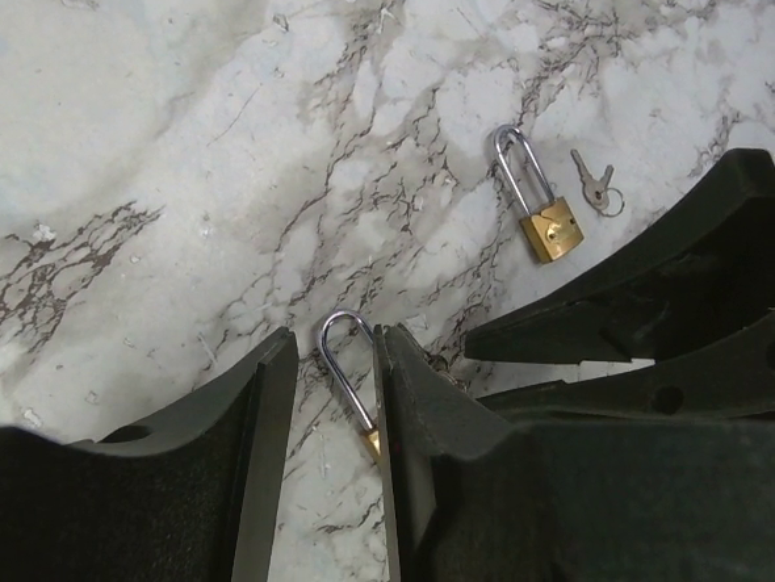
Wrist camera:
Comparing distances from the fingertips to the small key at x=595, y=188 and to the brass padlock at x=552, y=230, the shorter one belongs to the brass padlock.
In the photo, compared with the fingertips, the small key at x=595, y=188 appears higher.
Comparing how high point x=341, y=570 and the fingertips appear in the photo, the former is lower.
